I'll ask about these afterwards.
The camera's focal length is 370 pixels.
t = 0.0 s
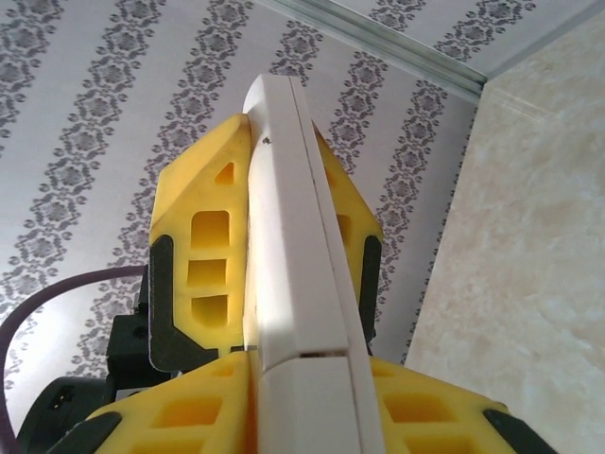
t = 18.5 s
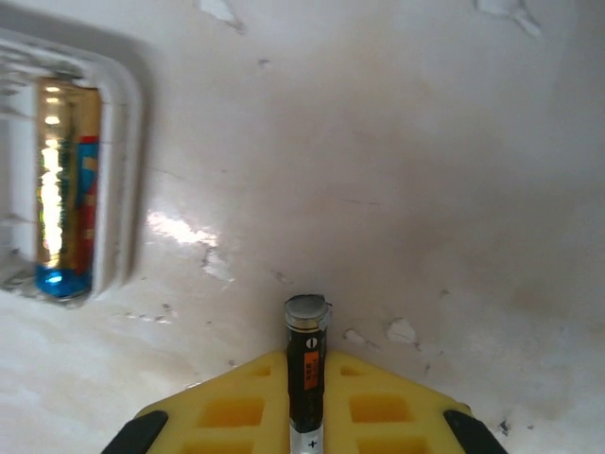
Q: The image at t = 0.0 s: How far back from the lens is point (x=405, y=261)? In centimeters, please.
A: ~69.3 centimetres
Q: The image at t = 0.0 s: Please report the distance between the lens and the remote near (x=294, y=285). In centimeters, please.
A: ~6.7 centimetres
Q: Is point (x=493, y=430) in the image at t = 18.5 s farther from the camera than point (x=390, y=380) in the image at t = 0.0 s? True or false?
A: True
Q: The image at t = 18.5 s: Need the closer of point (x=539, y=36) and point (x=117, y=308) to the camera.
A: Point (x=539, y=36)
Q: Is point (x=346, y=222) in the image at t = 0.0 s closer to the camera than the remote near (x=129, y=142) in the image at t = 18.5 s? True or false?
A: False
